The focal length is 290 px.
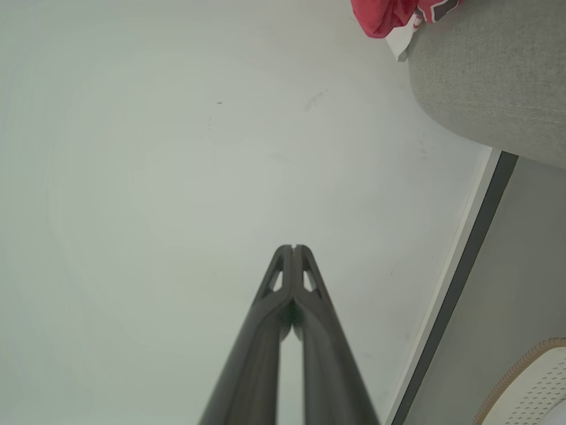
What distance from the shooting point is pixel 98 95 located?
51.0cm

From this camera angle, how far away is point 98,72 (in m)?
0.50

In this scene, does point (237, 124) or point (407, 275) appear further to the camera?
point (407, 275)

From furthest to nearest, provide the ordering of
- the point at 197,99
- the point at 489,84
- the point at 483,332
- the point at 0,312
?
1. the point at 0,312
2. the point at 483,332
3. the point at 197,99
4. the point at 489,84

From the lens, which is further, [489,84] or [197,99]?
[197,99]

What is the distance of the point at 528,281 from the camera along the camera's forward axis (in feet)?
1.65

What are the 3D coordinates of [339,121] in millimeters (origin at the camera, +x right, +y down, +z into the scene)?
(104, -166, 534)

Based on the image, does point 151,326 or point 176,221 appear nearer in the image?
point 176,221

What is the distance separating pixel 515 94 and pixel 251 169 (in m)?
0.43

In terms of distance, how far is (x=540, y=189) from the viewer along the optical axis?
0.50 m

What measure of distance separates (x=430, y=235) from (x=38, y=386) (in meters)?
1.14

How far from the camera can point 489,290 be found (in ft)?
1.96

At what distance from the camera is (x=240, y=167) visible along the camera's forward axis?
0.56 meters

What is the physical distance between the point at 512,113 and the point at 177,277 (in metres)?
0.65

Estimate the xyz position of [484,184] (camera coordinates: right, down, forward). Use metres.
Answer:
(0.419, -0.059, 0.572)

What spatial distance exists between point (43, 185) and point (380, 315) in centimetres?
79.6

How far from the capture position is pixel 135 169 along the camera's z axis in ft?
1.84

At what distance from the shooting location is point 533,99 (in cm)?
18.7

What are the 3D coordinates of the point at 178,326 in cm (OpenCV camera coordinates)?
(-26.2, 28.7, 70.4)

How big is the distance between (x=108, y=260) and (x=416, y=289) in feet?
2.36

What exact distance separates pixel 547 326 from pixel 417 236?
0.28m

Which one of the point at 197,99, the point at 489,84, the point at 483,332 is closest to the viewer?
the point at 489,84

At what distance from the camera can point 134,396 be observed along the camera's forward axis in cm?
80.0
